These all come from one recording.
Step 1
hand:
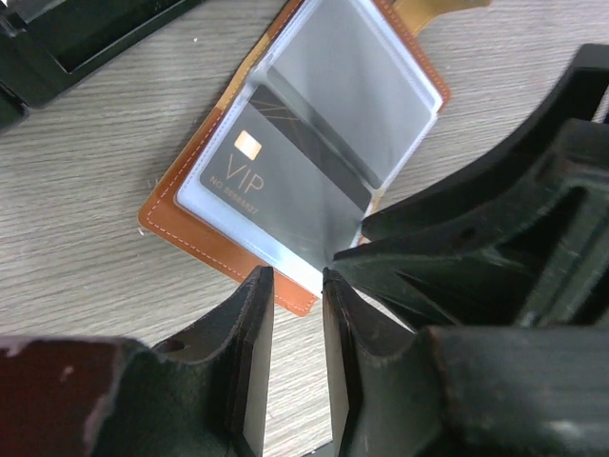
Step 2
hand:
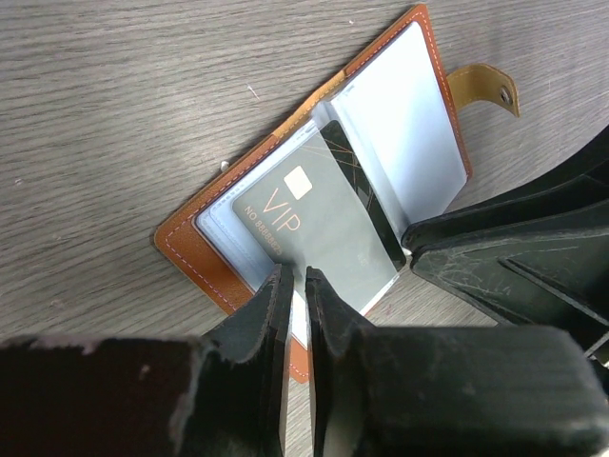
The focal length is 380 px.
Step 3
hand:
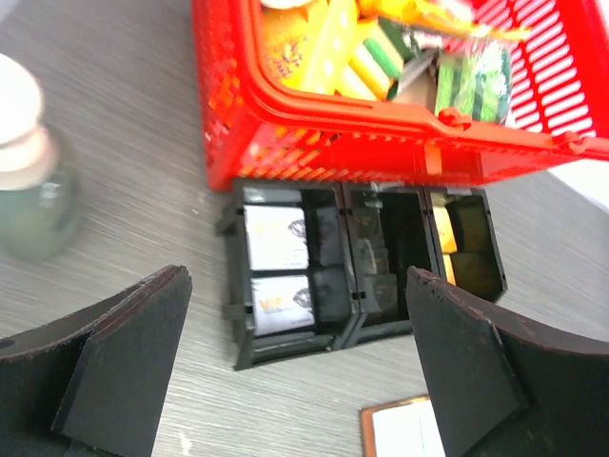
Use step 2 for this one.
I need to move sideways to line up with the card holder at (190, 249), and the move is 4 centimeters to the left.
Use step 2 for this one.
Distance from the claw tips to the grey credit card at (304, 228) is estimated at 2 centimeters.
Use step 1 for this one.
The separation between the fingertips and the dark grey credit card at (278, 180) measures 5 centimeters.
